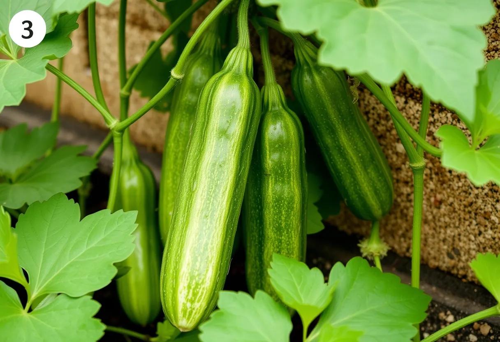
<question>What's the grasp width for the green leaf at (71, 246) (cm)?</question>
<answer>7.6</answer>
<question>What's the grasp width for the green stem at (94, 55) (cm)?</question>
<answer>0.5</answer>
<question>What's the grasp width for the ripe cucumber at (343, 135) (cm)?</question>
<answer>3.9</answer>
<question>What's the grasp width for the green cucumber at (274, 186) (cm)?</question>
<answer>4.3</answer>
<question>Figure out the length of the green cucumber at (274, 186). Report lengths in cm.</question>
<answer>18.8</answer>
